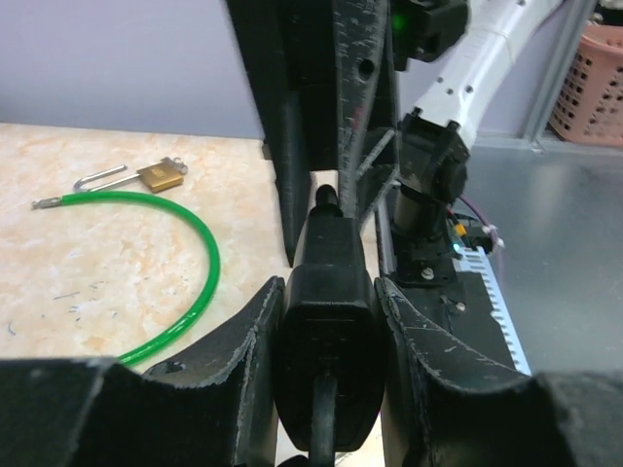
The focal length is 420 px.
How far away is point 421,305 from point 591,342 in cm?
17.2

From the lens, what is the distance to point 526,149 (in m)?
0.727

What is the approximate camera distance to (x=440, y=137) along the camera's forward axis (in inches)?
16.68

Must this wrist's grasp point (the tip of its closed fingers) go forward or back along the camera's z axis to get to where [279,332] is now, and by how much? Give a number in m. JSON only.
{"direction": "back", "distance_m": 0.045}

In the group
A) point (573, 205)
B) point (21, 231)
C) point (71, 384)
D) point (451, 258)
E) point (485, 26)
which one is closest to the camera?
point (71, 384)

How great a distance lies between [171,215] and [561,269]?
0.491 m

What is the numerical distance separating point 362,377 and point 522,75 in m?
0.748

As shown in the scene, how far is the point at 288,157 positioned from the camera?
0.575 feet

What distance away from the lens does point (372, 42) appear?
169 millimetres

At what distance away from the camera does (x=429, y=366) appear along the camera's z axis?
0.241 feet

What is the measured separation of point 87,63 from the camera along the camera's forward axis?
0.735m

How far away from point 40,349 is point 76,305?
54mm

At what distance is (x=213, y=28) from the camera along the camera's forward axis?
26.71 inches

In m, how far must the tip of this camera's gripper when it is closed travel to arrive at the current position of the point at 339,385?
0.050

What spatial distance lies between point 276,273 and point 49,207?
12.82 inches

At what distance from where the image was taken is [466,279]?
47.2 cm

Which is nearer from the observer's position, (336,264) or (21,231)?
(336,264)

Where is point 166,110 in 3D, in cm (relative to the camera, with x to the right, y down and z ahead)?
(-26.2, -22.4, 77.5)

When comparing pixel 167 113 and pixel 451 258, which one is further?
pixel 167 113

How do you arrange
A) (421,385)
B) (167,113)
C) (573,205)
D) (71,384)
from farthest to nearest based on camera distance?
(167,113), (573,205), (421,385), (71,384)

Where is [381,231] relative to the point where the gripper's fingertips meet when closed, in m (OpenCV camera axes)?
(0.082, -0.022, 0.383)

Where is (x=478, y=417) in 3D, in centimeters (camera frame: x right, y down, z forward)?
(1.9, 2.2, 4.8)

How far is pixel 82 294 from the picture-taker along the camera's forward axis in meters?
0.449

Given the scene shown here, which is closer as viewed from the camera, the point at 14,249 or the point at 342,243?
the point at 342,243

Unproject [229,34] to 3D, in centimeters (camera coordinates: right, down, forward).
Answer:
(-13.2, -32.1, 68.1)

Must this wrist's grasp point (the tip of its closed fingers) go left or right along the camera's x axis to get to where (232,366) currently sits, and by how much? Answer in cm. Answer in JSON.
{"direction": "left", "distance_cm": 2.1}

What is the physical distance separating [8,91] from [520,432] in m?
0.978
